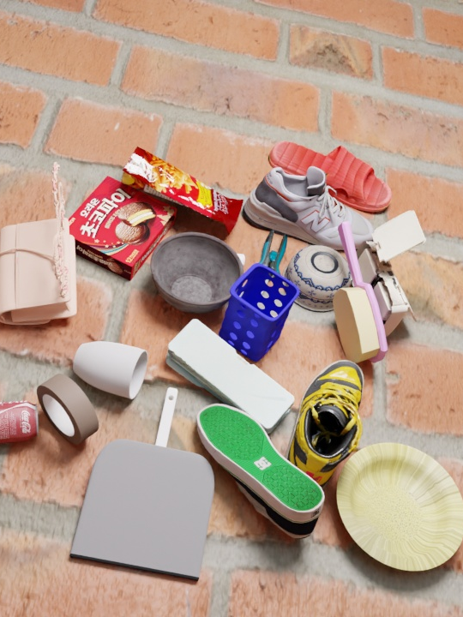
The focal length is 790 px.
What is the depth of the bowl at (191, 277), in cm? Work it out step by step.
Opposite edges: (151, 271), (243, 271)
Physical span across the view ~ 14.5 cm
Apparent span = 243 - 151 = 92 px
Depth = focal length * physical span / apparent span = 790 * 14.5 / 92 = 124.5 cm
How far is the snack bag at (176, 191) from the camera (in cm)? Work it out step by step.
Opposite edges: (126, 163), (237, 218)
Physical span across the view ~ 21.1 cm
Apparent span = sqrt((237 - 126)**2 + (218 - 163)**2) = 124 px
Depth = focal length * physical span / apparent span = 790 * 21.1 / 124 = 134.4 cm
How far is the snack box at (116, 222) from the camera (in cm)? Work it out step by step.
Opposite edges: (79, 205), (156, 246)
Physical span across the view ~ 14.2 cm
Apparent span = sqrt((156 - 79)**2 + (246 - 205)**2) = 87 px
Depth = focal length * physical span / apparent span = 790 * 14.2 / 87 = 128.9 cm
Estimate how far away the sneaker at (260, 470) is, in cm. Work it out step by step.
Opposite edges: (199, 411), (315, 528)
Physical span across the view ~ 22.4 cm
Apparent span = sqrt((315 - 199)**2 + (528 - 411)**2) = 165 px
Depth = focal length * physical span / apparent span = 790 * 22.4 / 165 = 107.2 cm
